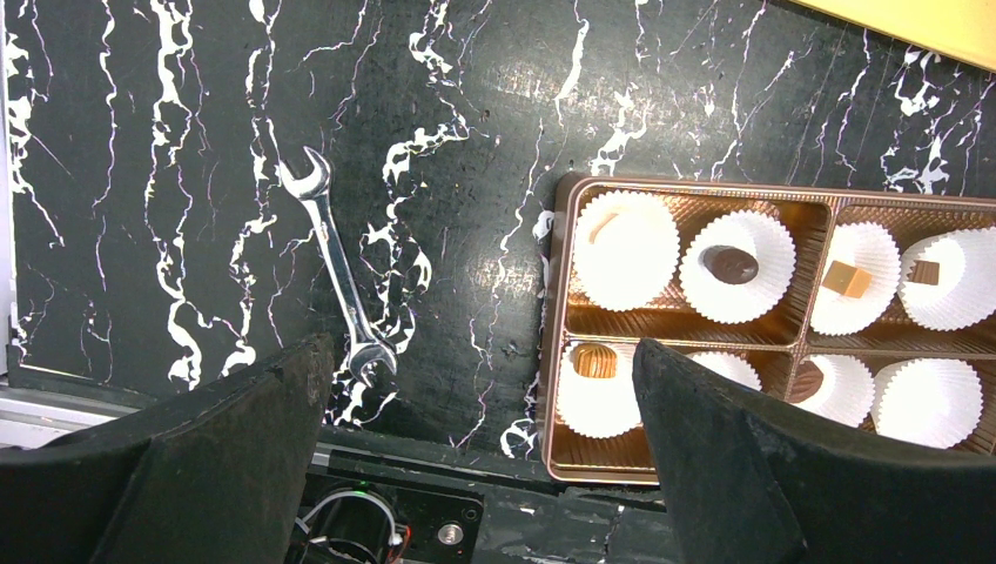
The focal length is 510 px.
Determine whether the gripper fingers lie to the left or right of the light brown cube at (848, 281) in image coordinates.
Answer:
left
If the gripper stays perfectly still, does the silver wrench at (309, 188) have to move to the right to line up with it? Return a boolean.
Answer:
true
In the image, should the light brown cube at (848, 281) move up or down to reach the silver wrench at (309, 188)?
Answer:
up
